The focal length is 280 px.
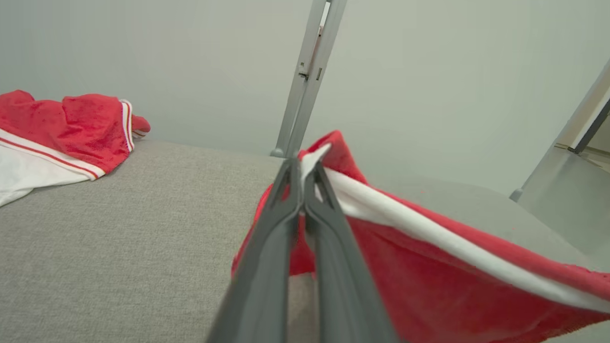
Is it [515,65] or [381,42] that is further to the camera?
[515,65]

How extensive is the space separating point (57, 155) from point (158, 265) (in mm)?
216

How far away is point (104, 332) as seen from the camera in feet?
0.683

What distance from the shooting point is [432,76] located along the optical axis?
2.657 ft

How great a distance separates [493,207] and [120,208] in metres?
0.679

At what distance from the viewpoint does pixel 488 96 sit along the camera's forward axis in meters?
0.886

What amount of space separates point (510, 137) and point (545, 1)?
1.434 feet

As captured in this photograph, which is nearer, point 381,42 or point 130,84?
point 130,84

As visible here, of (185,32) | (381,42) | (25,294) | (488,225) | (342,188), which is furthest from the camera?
(381,42)

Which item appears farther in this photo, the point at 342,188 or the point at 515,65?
the point at 515,65

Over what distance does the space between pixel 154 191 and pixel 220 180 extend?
0.089 metres

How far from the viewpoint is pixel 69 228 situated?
0.267 m

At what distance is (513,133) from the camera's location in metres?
0.992

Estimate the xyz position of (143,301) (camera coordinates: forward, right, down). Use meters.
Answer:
(0.234, -0.137, 0.110)

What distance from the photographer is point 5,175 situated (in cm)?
28.5

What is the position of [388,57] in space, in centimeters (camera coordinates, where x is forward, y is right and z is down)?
(75.2, 22.9, -31.5)

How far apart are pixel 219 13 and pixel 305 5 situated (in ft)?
0.672

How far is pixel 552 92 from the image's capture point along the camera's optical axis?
0.929 metres

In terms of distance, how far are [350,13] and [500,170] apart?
84.1 centimetres

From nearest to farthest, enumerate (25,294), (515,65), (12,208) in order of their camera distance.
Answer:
(25,294) → (12,208) → (515,65)

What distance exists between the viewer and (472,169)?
104.4 cm

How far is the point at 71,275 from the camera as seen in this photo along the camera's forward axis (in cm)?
23.2

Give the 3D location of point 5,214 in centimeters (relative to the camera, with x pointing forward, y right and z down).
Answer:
(25.8, -30.3, 4.5)
